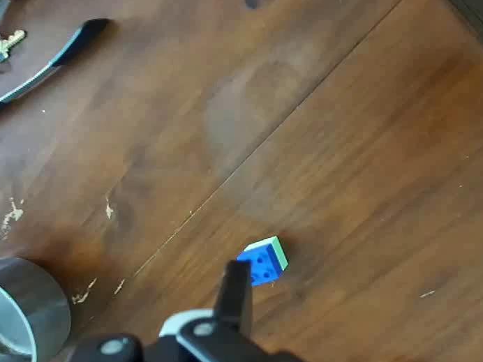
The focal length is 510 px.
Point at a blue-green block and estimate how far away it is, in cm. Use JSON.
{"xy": [262, 261], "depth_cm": 49.0}
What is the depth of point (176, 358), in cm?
11.2
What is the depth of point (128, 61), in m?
0.51
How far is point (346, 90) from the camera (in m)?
0.47
